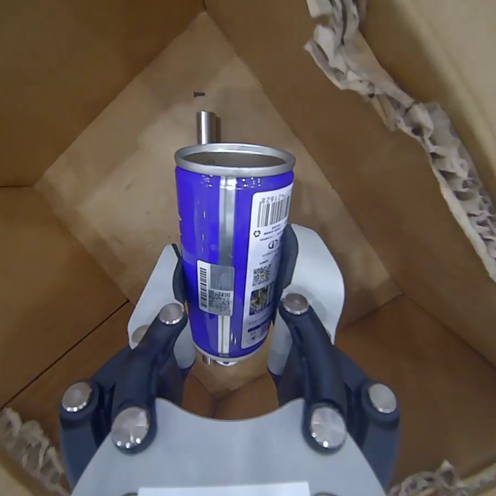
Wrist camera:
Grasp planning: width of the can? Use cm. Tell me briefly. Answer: 3.7 cm wide.
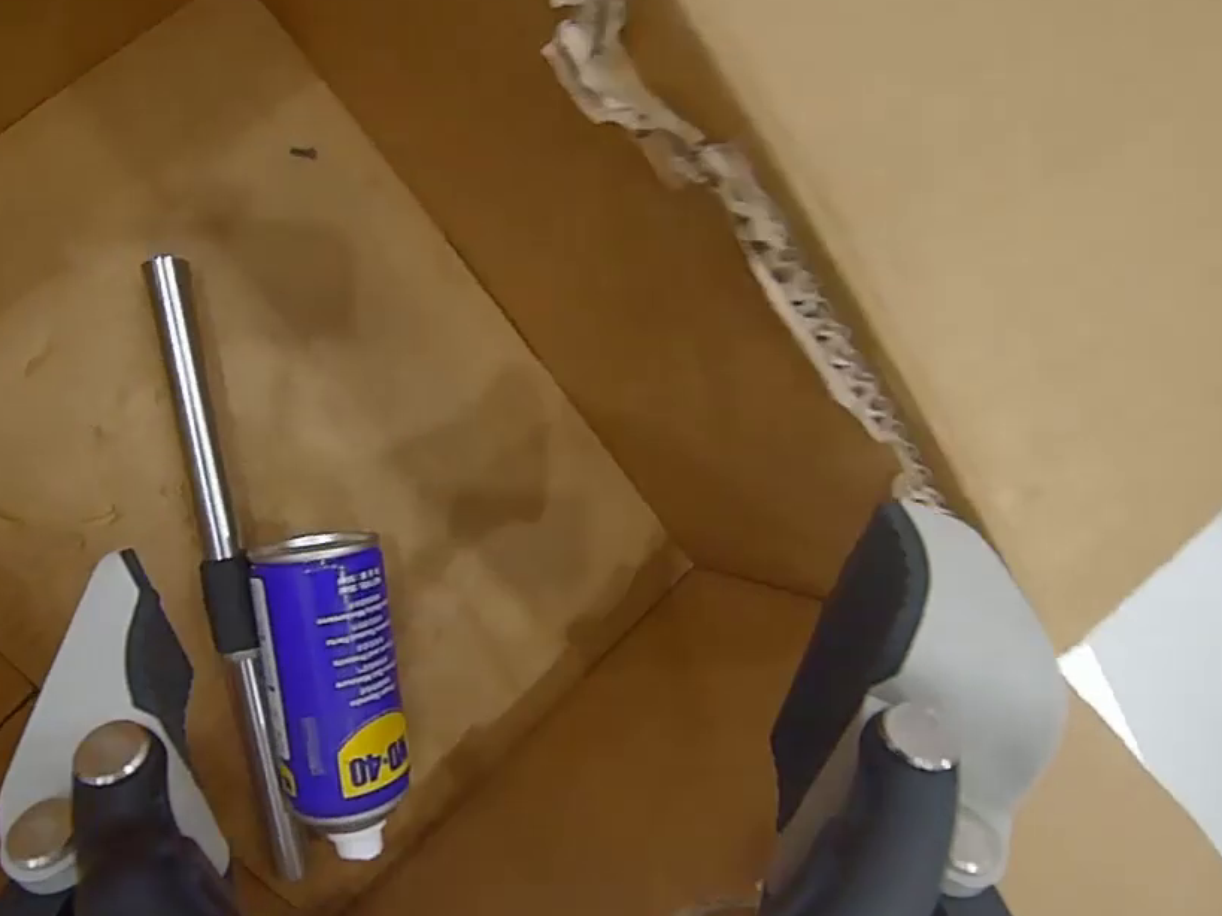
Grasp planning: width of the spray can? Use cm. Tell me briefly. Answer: 3.9 cm wide.
